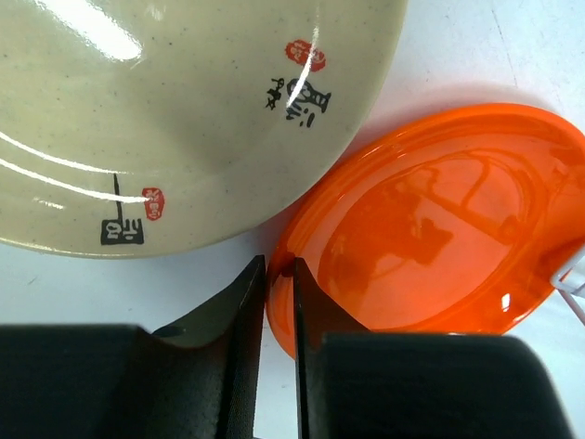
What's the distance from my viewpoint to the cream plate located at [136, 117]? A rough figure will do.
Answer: 10 centimetres.
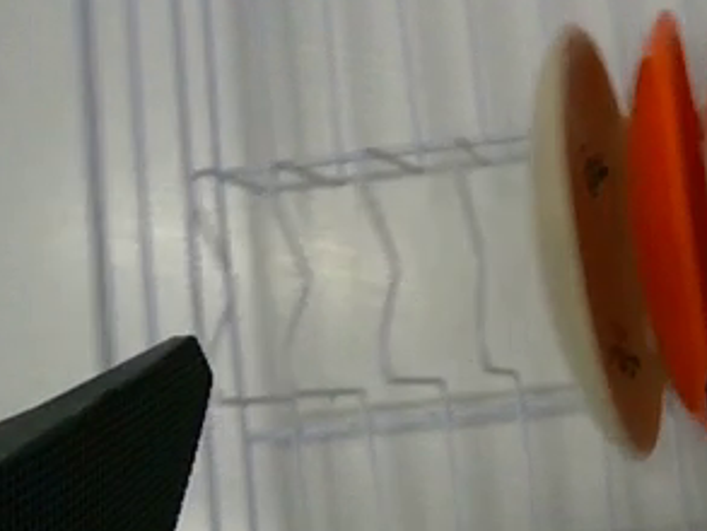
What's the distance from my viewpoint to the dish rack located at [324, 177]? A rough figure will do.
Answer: 42 centimetres.
